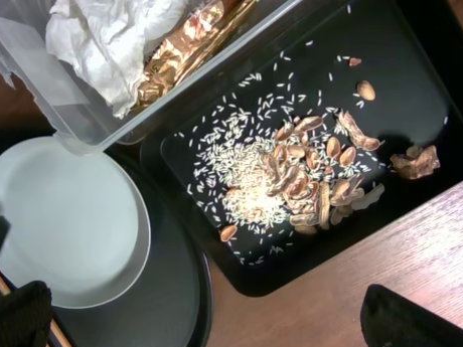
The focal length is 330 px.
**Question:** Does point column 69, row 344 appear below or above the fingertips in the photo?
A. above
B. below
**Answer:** B. below

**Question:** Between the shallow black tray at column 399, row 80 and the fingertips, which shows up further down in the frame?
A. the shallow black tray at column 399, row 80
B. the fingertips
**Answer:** B. the fingertips

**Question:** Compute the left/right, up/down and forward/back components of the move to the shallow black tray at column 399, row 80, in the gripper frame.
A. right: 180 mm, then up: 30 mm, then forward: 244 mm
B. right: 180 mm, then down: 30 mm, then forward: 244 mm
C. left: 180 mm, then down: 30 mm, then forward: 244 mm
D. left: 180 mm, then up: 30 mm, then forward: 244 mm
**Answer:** A. right: 180 mm, then up: 30 mm, then forward: 244 mm

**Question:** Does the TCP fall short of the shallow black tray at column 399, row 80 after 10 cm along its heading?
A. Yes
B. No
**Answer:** A. Yes

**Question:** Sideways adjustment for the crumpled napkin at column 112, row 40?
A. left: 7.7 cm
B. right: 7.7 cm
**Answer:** A. left: 7.7 cm

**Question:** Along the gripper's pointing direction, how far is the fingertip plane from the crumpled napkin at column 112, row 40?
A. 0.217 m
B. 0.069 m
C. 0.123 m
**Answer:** A. 0.217 m

